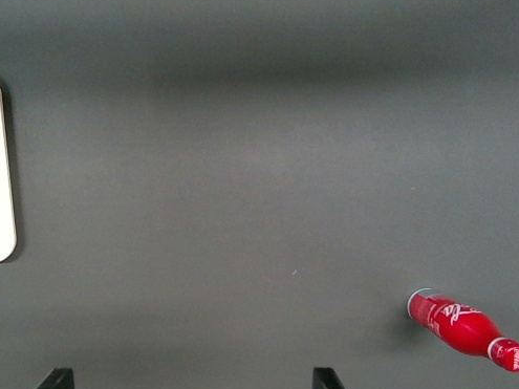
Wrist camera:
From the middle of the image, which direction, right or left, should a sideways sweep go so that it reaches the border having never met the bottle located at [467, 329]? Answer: left
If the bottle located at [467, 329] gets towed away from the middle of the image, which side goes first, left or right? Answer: right
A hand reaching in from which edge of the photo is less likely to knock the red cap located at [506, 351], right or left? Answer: left
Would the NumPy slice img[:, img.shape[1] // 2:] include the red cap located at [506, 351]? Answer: yes
